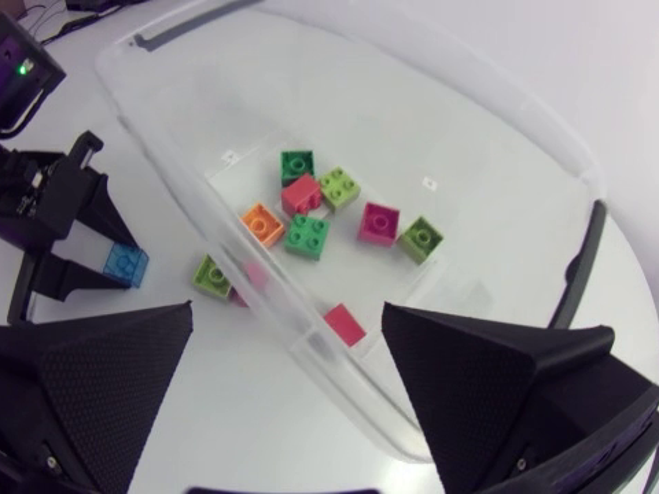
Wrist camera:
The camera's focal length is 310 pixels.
Query: What's the front-to-back distance from point column 265, row 174 to point column 481, row 87, relative to the camera in cm?
Result: 14.9 cm
Query: What's the front-to-back distance from point column 186, row 430 to point column 120, row 199, relative to the camera in cm?
Result: 7.2 cm
Query: What's the front-to-back distance from point column 507, row 154 to point column 339, row 26, relative to the camera in cm?
Result: 6.5 cm
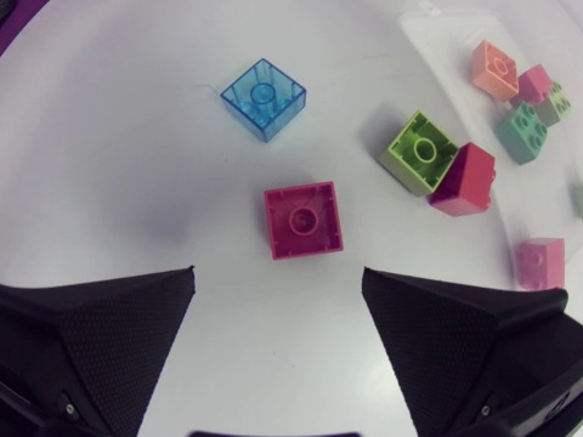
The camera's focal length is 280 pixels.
Query: What's the front-to-back distance from the dark red brick @ column 463, row 179 to point column 211, row 200, relative to the camera in cm?
Result: 3.2 cm
